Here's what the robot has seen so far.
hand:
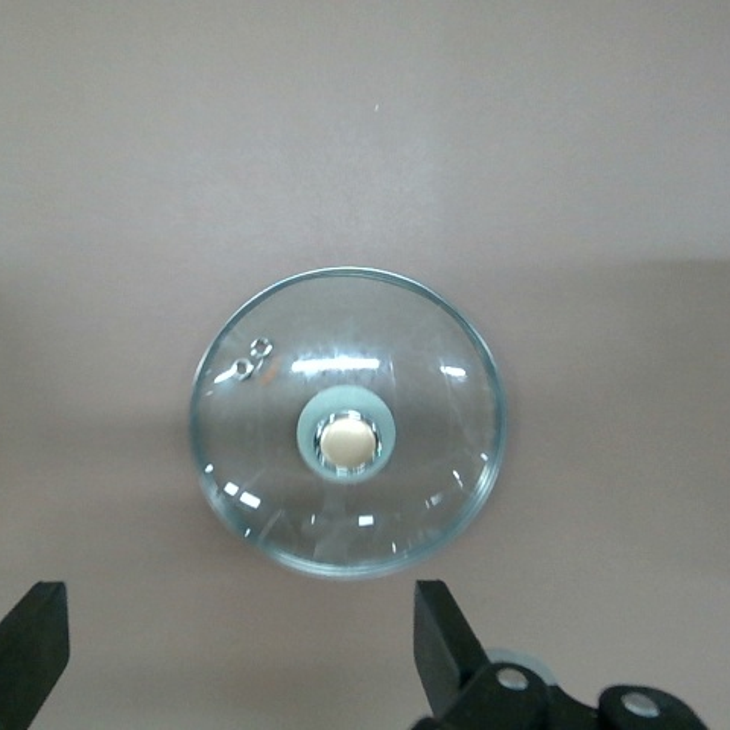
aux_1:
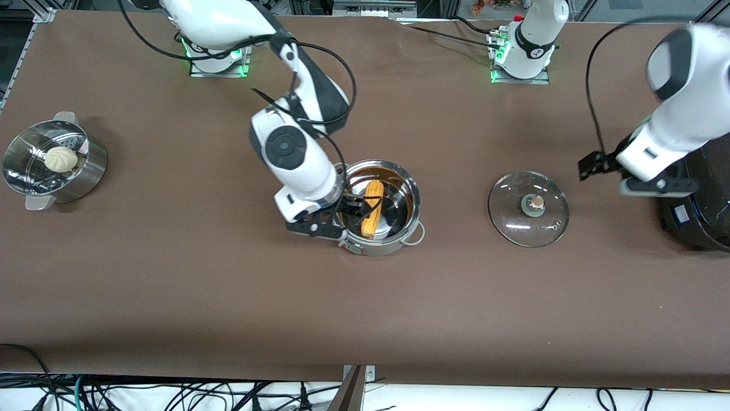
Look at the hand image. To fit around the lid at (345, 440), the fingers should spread 24 cm.
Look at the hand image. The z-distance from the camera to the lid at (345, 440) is 41 cm.
